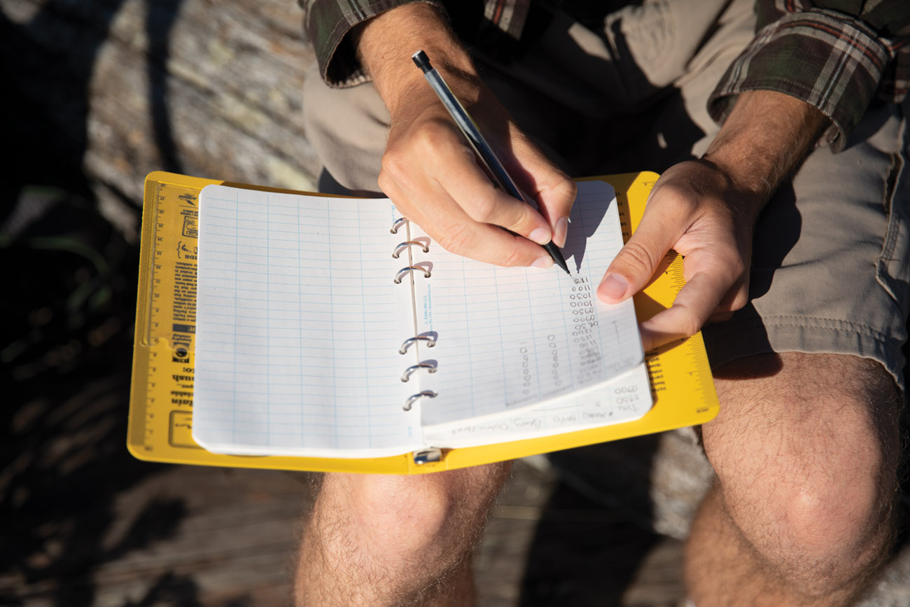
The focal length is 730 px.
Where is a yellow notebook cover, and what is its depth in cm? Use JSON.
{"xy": [178, 344], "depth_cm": 37.8}
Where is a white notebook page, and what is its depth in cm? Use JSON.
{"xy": [299, 325], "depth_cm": 39.2}
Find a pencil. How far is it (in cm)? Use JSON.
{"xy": [478, 142], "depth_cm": 37.9}
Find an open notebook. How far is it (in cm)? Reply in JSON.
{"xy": [397, 337], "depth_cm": 39.7}
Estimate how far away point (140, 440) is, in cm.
35.2
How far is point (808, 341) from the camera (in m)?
0.42
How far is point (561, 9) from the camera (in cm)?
51.4
